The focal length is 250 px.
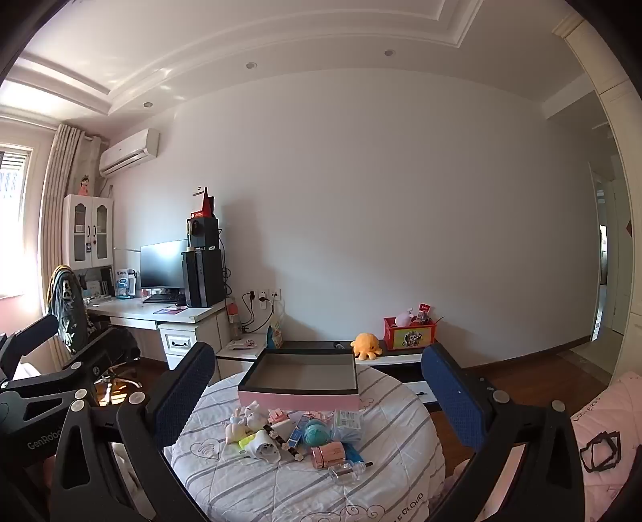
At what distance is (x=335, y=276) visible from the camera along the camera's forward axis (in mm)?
1711

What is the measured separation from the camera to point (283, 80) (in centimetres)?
161.3

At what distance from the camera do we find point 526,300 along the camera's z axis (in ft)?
5.09

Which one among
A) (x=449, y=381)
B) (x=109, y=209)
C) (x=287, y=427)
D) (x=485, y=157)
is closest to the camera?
(x=449, y=381)

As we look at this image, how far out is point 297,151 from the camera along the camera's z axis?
1667 mm

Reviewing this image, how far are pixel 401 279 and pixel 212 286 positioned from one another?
1.30m

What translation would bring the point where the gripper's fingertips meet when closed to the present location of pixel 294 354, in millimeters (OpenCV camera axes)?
(-69, 211, 610)

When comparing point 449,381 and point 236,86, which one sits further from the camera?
point 236,86

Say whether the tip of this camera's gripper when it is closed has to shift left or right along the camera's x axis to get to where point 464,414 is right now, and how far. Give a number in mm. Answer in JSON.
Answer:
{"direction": "right", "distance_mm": 57}

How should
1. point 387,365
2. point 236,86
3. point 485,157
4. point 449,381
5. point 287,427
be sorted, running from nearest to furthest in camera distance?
point 449,381, point 287,427, point 387,365, point 485,157, point 236,86

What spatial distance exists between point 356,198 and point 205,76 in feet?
5.46

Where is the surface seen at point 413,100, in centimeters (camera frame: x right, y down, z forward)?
(78.7, -142.4, 153.0)

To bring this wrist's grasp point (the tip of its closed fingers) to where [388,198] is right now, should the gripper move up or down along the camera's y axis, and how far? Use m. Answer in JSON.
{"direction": "up", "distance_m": 0.574}

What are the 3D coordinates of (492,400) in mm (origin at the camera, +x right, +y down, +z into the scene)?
(68, 48, 68)

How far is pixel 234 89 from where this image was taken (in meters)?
1.66

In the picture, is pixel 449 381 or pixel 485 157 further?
pixel 485 157

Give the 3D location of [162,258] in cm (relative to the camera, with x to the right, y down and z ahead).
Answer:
(-121.9, -13.1, 168.1)

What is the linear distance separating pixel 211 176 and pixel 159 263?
31.83 inches

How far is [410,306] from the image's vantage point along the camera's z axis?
1.67 meters

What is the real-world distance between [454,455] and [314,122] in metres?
2.35

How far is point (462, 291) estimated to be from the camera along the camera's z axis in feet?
5.33

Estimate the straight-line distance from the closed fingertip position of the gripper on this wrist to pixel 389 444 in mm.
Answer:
396

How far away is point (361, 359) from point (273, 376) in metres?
0.87

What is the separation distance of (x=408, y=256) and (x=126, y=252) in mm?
2547

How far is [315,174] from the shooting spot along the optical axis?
1669 millimetres

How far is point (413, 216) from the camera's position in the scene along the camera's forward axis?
1624 millimetres

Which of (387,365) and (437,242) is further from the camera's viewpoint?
(437,242)
